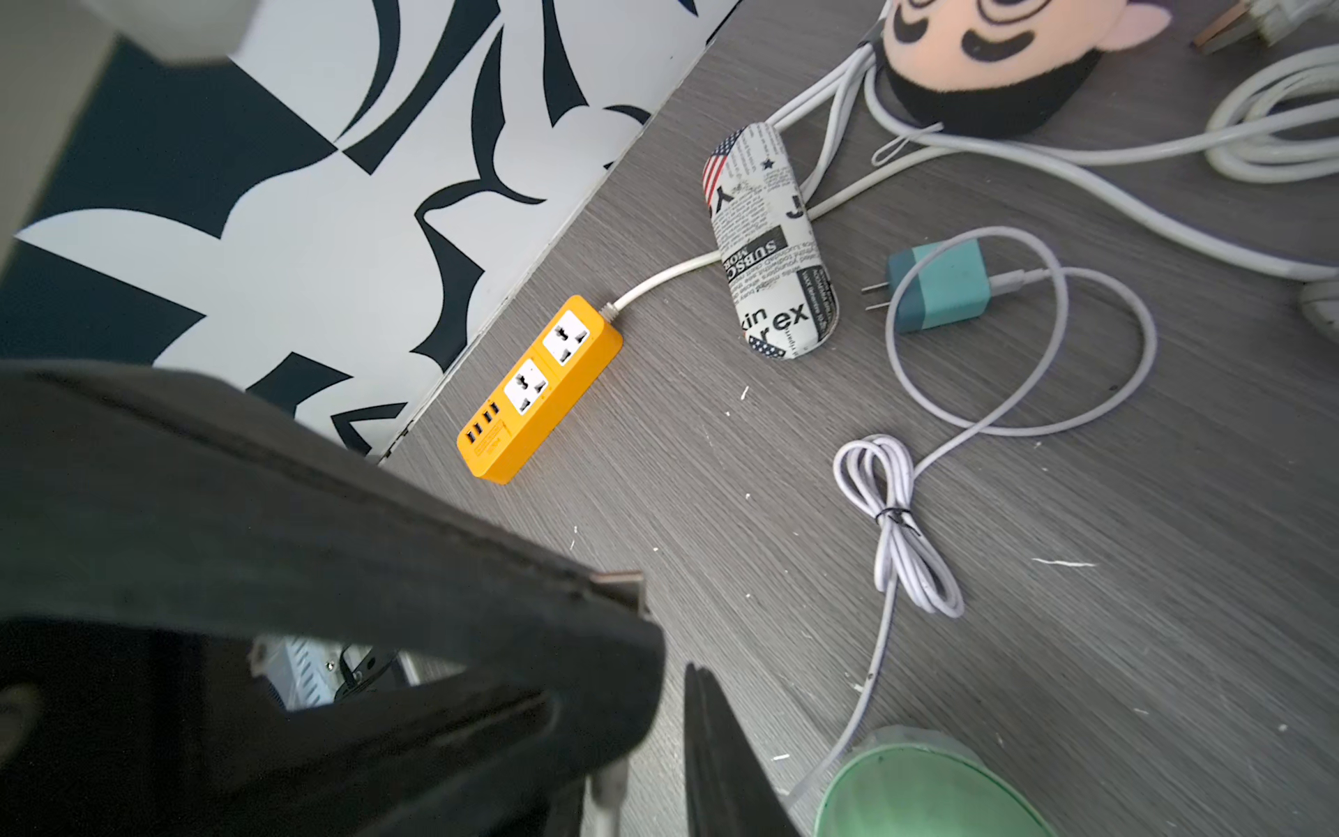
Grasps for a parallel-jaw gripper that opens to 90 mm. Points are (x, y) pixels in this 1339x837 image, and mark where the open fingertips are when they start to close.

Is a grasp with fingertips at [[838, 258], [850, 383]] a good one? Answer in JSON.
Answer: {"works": false, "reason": "misses"}

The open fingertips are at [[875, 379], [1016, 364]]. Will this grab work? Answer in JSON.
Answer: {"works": false, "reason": "misses"}

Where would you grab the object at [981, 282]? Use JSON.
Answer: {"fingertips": [[866, 308], [1001, 281]]}

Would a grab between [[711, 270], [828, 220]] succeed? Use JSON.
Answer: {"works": true}

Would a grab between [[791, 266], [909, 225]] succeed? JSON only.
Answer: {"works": false, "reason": "finger_hits_object"}

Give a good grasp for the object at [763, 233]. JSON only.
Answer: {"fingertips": [[715, 276], [827, 223]]}

